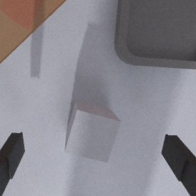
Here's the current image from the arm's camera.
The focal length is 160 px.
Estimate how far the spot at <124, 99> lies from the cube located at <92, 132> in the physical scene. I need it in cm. approx. 5.3cm
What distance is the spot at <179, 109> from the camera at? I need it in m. approx. 0.170m
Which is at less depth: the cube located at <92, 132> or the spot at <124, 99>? the cube located at <92, 132>
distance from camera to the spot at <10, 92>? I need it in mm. approx. 139mm
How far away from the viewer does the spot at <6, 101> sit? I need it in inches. approx. 5.5in
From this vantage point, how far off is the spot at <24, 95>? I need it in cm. approx. 14.2cm
